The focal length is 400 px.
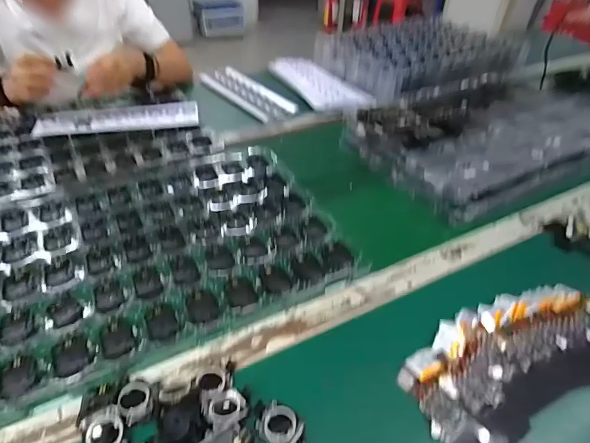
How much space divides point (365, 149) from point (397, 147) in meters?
0.067

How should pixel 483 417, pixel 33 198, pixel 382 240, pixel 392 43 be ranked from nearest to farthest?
pixel 483 417, pixel 33 198, pixel 382 240, pixel 392 43

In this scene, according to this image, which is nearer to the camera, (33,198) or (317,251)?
(317,251)

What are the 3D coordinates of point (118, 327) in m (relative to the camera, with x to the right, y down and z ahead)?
(-0.192, 0.116, 0.435)

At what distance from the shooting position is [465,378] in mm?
407

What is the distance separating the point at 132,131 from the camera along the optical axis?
29.62 inches

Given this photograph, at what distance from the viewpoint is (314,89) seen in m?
0.944

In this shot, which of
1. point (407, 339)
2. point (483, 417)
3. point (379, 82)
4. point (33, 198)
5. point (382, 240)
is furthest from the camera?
point (379, 82)

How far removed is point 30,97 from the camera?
73.6 centimetres

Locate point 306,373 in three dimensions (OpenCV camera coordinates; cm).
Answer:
(1.6, 20.5, 54.0)

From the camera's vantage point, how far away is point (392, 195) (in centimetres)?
70.5

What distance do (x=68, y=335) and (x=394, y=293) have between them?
0.375 m

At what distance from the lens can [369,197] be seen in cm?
74.2

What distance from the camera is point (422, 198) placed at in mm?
655

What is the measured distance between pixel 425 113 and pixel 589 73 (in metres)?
0.734

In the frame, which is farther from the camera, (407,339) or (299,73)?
(299,73)

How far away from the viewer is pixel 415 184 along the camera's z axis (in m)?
0.661

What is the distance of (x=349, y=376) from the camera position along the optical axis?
1.725 feet

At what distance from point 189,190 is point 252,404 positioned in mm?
359

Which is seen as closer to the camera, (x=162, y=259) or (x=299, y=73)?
(x=162, y=259)

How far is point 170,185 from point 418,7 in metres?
1.089

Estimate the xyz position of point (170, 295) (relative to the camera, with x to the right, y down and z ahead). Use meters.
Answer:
(-0.146, 0.087, 0.468)

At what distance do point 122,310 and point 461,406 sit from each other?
368 millimetres
